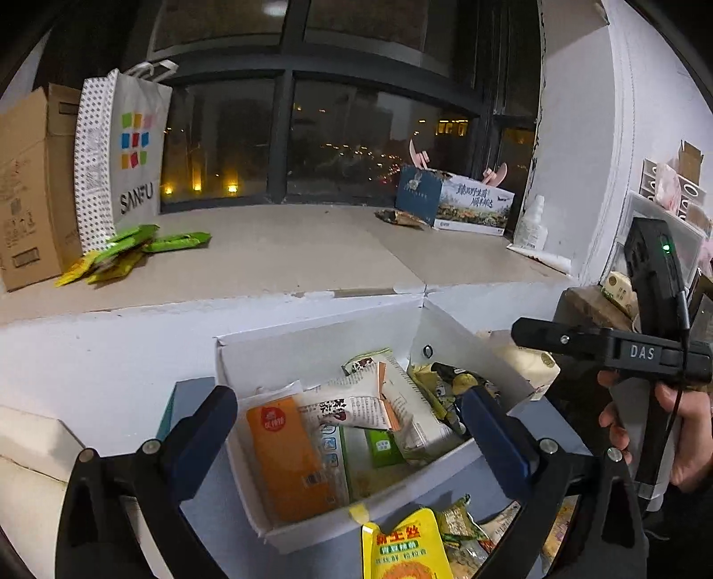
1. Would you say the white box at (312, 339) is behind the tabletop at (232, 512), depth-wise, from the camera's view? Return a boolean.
True
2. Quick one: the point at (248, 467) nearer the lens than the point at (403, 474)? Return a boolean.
True
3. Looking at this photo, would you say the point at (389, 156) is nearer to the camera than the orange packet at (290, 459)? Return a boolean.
False
